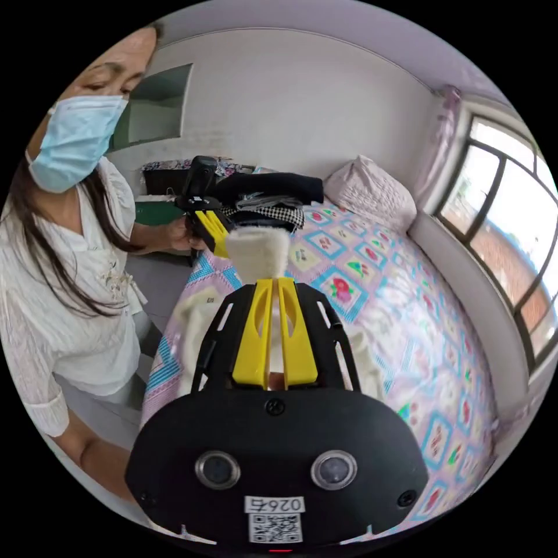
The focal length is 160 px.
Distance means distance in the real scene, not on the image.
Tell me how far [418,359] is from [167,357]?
39.58 inches

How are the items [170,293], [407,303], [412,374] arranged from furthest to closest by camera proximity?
[170,293] > [407,303] > [412,374]

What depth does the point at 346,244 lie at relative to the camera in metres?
1.07

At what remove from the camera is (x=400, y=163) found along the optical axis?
1.43 metres

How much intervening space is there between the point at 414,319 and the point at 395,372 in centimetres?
38.8

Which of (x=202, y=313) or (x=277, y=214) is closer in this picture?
(x=202, y=313)

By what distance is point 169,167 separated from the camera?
5.369 ft

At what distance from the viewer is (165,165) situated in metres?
1.62

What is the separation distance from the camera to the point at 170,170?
1673 mm

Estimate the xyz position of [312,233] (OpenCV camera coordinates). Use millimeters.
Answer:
(222, -330, 1063)

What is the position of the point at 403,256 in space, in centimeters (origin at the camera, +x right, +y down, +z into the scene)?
(109.3, -24.0, 120.4)

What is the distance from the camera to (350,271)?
0.87m

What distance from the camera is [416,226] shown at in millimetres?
1526

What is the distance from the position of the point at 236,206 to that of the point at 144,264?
1.55 m

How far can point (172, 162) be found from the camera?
1593mm

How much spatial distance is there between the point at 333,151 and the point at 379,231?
114.2 cm

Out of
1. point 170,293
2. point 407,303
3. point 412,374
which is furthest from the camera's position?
point 170,293

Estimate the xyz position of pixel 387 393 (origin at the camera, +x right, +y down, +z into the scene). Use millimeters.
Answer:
(386, 393, 433)

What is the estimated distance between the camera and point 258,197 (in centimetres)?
83.6

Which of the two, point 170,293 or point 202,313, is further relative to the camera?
point 170,293

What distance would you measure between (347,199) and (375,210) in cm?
34.6

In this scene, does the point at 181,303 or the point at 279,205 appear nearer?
the point at 181,303

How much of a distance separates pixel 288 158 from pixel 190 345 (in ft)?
7.16
